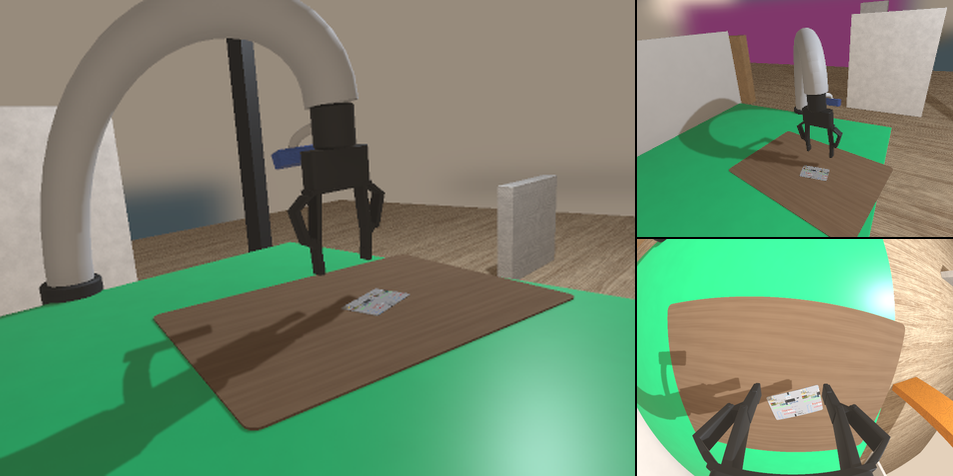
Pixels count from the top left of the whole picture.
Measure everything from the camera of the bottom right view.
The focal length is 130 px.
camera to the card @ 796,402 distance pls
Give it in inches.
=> approx. 8.1 inches
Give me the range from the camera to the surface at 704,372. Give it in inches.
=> approx. 7.2 inches
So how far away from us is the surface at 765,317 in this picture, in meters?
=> approx. 0.165 meters
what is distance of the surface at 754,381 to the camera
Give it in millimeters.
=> approx. 192 millimeters
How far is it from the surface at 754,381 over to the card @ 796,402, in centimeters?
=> approx. 7.6 centimeters
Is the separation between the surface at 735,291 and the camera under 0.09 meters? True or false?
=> false
